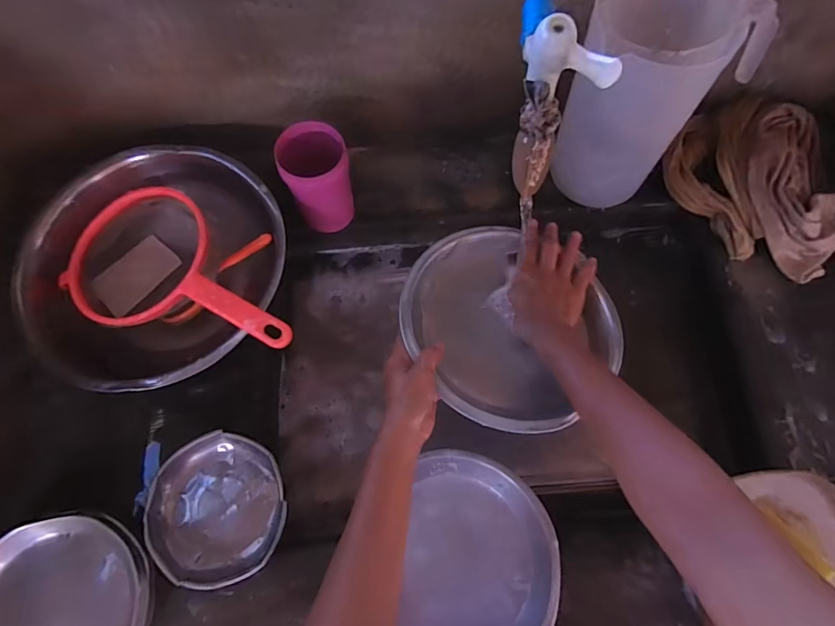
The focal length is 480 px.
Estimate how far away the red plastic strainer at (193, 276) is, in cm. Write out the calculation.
Endpoints: (72, 300), (290, 328)
Real size ≈ 27.8 cm
Size in the image = √((290 − 72)² + (328 − 300)²) = 220 px
Distance = focal length × real size ÷ size in the image = 480 × 27.8 ÷ 220 = 60.7 cm
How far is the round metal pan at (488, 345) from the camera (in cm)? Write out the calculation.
Endpoints: (399, 329), (622, 329)
Real size ≈ 23.9 cm
Size in the image = 622 − 399 = 223 px
Distance = focal length × real size ÷ size in the image = 480 × 23.9 ÷ 223 = 51.4 cm
